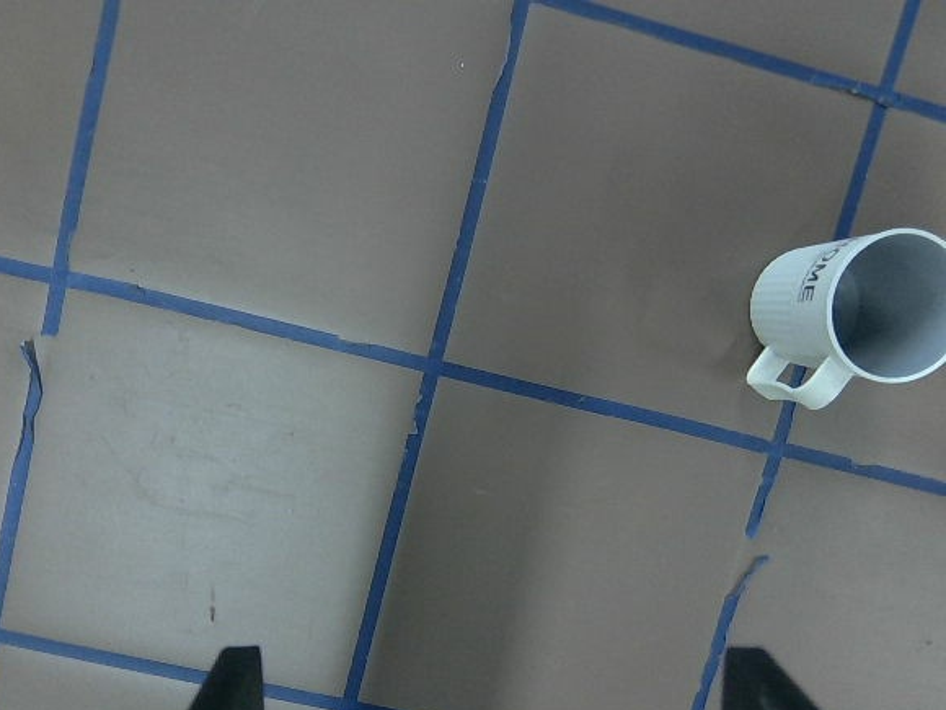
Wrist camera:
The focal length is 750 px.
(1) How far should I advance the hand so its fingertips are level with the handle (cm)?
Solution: 26.1
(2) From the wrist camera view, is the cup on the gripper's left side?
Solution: no
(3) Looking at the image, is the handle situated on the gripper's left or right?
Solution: right
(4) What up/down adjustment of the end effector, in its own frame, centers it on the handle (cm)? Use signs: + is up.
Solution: 4.0
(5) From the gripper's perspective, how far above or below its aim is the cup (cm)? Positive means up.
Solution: 7.8
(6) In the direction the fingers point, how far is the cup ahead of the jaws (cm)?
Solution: 34.7
